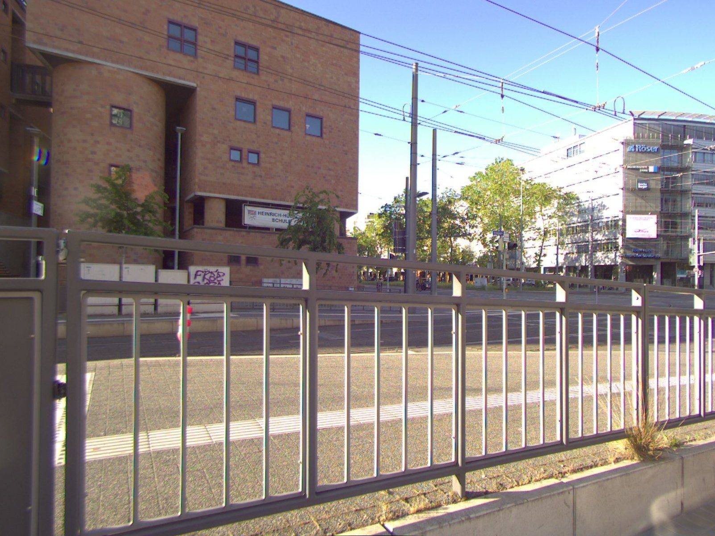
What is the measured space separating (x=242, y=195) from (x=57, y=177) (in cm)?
1025

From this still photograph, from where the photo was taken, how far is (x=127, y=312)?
1191 centimetres

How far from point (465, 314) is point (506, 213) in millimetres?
51953

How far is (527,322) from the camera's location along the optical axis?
13291 millimetres

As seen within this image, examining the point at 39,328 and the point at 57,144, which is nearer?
the point at 39,328

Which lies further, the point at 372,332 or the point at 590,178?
the point at 590,178

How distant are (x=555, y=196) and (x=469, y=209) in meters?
13.5

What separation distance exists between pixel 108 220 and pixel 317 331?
16.0m

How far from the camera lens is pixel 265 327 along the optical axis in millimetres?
11594

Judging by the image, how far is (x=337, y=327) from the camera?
460 inches

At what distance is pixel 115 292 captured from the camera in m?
12.7

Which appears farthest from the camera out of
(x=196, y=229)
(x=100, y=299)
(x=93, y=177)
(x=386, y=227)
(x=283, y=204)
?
(x=386, y=227)

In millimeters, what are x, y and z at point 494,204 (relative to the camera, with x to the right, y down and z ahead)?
(21595, -9533, 68593)

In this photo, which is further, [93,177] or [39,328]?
[93,177]

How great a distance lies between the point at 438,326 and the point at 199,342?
6.03 metres

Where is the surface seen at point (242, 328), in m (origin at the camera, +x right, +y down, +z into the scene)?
(-2.87, 1.45, 11.12)

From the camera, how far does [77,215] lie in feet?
70.3

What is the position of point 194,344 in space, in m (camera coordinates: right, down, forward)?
(-3.07, 1.38, 8.41)

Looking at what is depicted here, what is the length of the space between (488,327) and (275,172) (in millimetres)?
23013

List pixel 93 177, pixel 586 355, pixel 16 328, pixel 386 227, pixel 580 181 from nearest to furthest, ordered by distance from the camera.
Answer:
pixel 586 355
pixel 16 328
pixel 93 177
pixel 386 227
pixel 580 181

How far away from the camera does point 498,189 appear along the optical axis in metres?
64.9

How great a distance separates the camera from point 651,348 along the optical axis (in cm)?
791

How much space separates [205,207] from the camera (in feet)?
95.7
